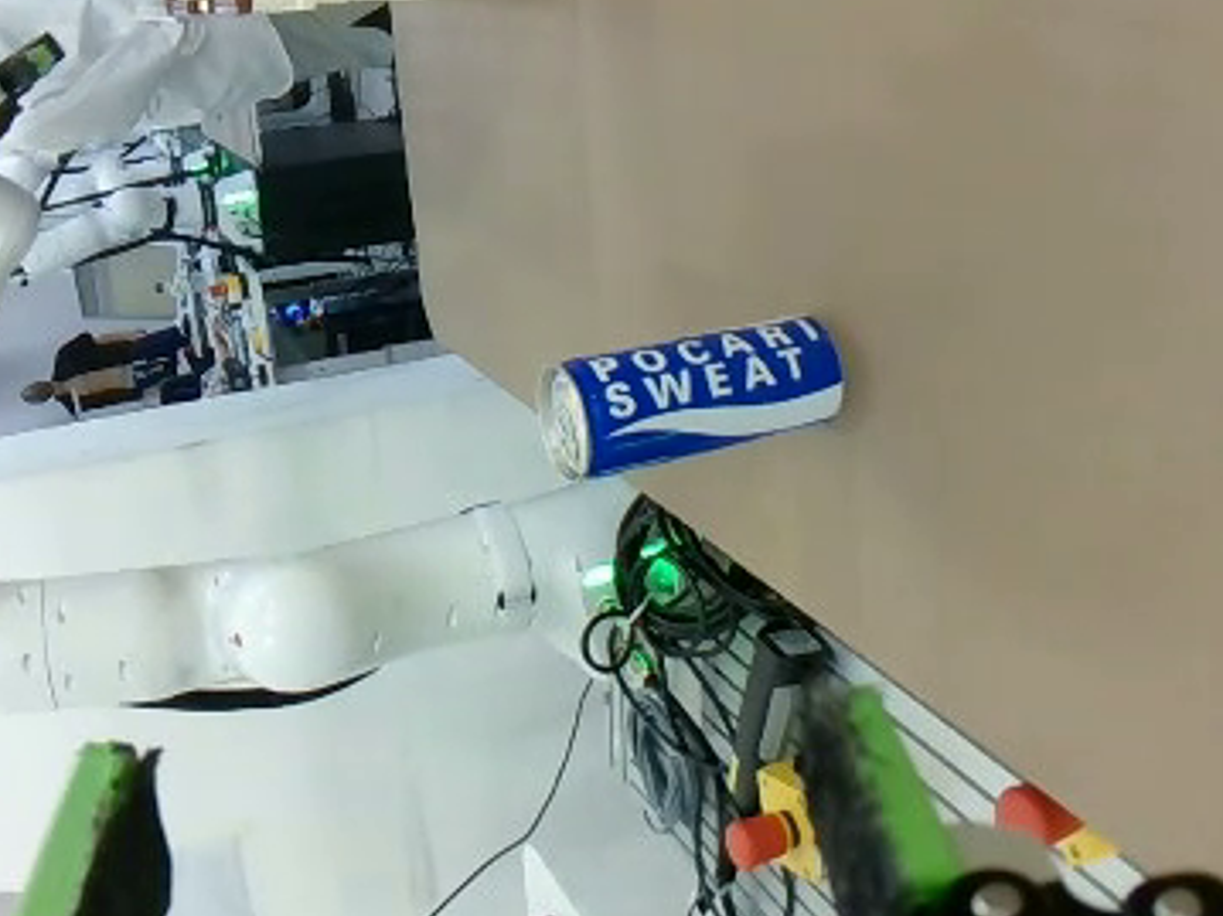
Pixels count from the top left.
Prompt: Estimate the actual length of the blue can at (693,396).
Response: Roughly 13.6 centimetres.

